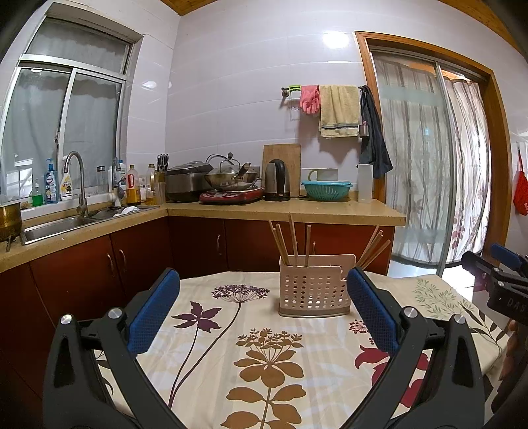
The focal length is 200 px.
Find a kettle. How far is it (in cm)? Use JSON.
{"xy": [276, 176], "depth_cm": 109.2}
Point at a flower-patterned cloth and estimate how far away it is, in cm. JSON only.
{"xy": [231, 364], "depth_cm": 30.9}
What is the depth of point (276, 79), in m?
1.251
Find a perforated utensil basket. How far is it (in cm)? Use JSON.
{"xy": [314, 291], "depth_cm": 43.6}
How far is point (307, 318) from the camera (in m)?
0.448
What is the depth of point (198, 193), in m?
1.207
